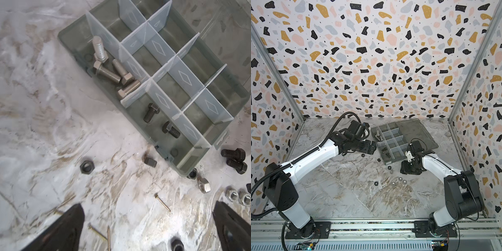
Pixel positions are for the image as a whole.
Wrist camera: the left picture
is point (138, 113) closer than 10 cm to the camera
No
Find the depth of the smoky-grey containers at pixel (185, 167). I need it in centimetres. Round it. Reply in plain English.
In this image, the depth of the smoky-grey containers at pixel (185, 167) is roughly 23 cm.
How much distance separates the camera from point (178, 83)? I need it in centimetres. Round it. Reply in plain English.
Point (178, 83) has a depth from the camera of 29 cm.
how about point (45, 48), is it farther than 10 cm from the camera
Yes
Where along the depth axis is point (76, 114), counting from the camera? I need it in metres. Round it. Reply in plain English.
The distance from the camera to point (76, 114) is 0.28 m.
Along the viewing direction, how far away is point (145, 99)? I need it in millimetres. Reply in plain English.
Point (145, 99) is at a depth of 283 mm.
